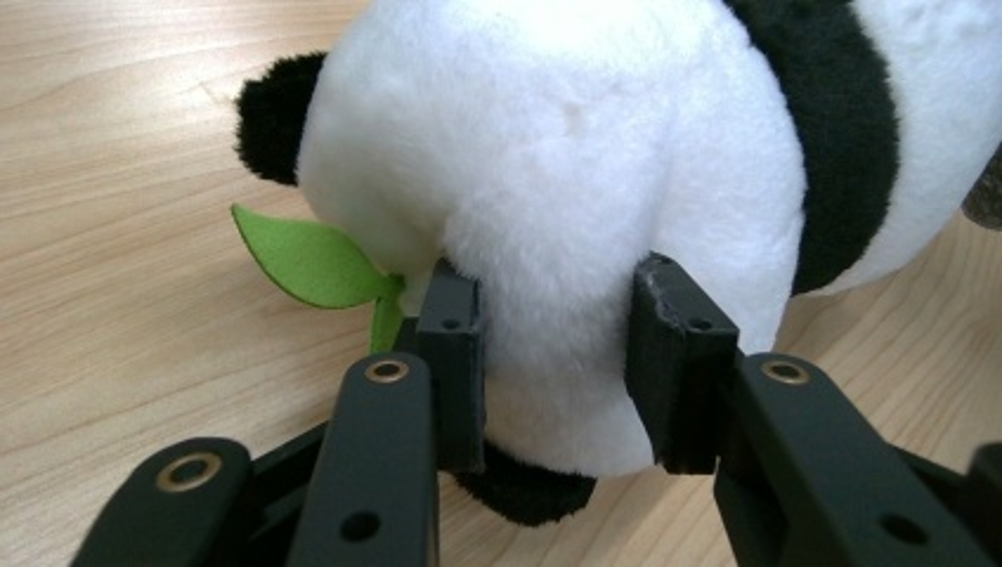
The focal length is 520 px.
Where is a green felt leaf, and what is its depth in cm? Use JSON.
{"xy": [310, 261], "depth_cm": 12.0}
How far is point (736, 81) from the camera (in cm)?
11.3
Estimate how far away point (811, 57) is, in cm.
11.8
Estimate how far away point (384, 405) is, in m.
0.065
